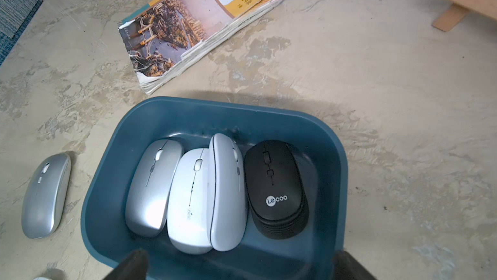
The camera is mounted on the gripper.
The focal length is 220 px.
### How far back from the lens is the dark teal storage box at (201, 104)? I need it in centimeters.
Around 23.7 centimeters.

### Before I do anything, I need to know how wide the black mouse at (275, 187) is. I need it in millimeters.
The black mouse at (275, 187): about 57 millimeters.

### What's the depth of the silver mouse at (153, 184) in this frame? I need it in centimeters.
I'd estimate 25.9 centimeters.

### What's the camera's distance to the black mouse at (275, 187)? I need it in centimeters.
Looks like 21.8 centimeters.

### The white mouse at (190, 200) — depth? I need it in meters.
The white mouse at (190, 200) sits about 0.234 meters away.

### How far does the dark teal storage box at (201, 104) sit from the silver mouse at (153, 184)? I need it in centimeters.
approx 10.7 centimeters

